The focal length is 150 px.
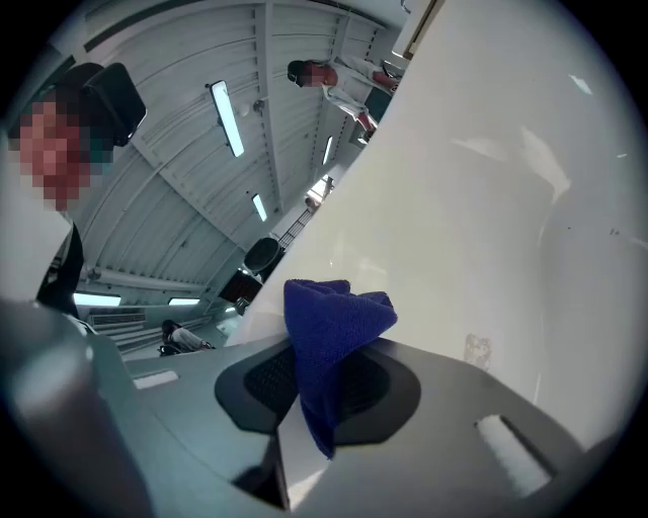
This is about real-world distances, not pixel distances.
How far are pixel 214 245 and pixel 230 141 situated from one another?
2554mm

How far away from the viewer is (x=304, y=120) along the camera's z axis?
2.902 meters

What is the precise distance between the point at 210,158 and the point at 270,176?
185.1 centimetres

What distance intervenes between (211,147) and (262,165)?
1.416 metres

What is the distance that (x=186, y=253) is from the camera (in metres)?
2.588

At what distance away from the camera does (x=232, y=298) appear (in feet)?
15.436

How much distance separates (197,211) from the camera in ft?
7.523

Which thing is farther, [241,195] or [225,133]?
[241,195]

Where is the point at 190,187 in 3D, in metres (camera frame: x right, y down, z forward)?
(-2.100, -1.082, 1.852)

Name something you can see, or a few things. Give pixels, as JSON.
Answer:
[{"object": "tub wall", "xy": [487, 192]}, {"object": "blue cloth", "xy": [329, 340]}]

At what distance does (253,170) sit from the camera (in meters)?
2.890

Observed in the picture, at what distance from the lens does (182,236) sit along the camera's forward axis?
2257 millimetres

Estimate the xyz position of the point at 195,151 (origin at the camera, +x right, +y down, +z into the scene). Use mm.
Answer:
(-1801, -1481, 1526)

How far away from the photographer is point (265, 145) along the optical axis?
2.640m

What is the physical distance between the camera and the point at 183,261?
102.90 inches

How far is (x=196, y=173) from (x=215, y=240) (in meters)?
1.821
